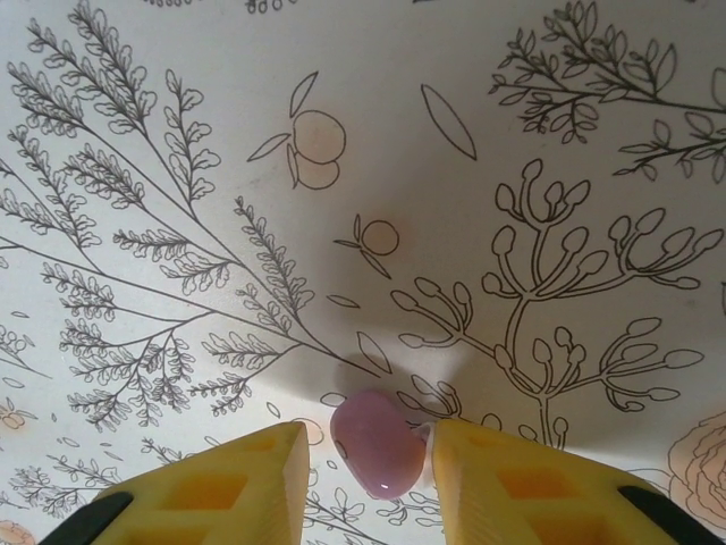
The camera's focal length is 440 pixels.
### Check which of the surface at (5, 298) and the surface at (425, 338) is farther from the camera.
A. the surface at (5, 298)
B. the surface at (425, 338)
A. the surface at (5, 298)

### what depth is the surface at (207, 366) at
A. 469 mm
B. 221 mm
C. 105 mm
C. 105 mm

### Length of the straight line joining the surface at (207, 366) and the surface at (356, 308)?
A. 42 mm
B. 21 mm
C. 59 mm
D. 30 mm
A. 42 mm

